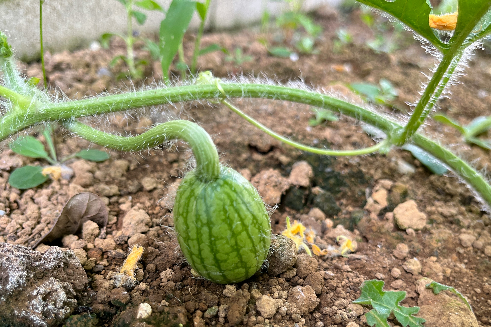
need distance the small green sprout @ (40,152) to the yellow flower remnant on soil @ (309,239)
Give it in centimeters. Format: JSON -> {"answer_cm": 12.9}
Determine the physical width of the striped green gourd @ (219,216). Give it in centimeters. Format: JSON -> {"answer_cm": 3.0}
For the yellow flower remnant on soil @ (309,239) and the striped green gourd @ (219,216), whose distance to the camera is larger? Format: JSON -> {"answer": "yellow flower remnant on soil"}
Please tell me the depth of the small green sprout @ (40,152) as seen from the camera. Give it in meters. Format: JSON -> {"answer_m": 0.210}
